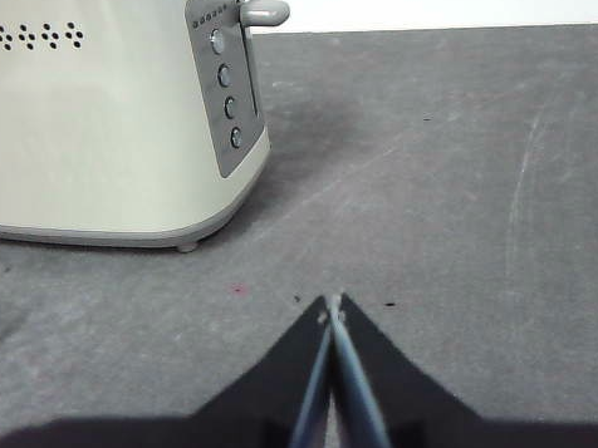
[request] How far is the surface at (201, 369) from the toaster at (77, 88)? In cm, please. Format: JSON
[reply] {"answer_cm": 15.9}
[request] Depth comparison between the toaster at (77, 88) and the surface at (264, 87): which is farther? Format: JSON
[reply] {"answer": "surface at (264, 87)"}
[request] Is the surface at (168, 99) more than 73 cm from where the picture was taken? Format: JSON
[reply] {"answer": false}
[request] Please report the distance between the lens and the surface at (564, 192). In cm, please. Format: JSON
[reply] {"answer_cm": 37.9}
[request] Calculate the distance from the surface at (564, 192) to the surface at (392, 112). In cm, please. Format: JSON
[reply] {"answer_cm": 19.1}
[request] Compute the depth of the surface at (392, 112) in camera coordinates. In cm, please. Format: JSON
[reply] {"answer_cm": 52.2}
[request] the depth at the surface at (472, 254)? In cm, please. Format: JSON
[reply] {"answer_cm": 33.7}
